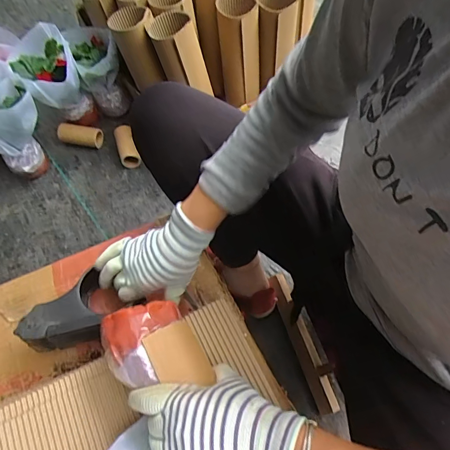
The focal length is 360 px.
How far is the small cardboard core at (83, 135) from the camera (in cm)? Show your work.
Endpoints: (56, 131), (103, 140)
Real size ~ 12.9 cm
Size in the image = sqrt((103 - 56)**2 + (140 - 131)**2) = 48 px
Distance = focal length * real size / size in the image = 360 * 12.9 / 48 = 96.8 cm
